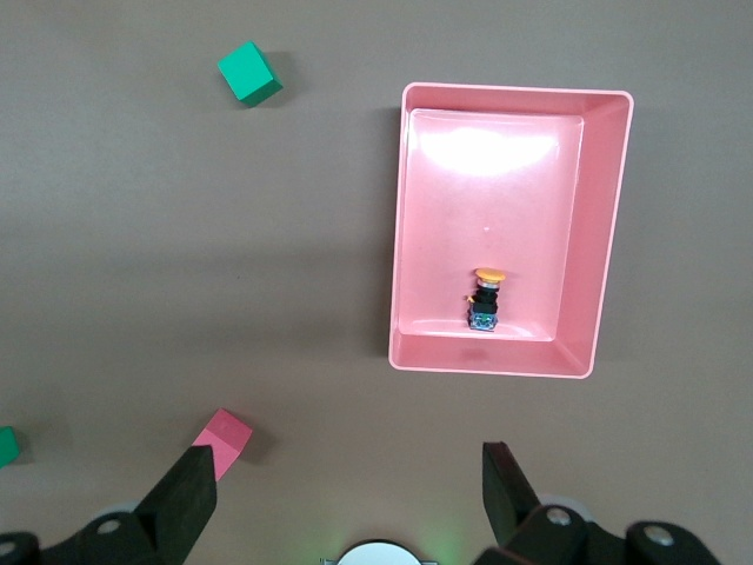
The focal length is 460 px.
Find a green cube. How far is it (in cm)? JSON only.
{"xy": [247, 71], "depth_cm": 52.0}
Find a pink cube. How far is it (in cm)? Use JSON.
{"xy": [226, 432], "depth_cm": 64.0}
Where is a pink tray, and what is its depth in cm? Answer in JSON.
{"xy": [511, 171], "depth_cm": 58.2}
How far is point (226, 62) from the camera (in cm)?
52.0
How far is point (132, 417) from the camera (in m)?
0.687
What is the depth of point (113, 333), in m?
0.656
